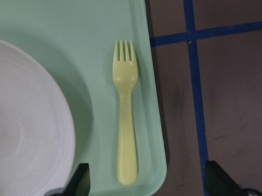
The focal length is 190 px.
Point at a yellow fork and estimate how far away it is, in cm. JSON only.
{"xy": [125, 122], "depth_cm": 20.9}
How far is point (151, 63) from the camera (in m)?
0.200
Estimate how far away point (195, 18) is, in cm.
20.5
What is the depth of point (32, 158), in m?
0.212
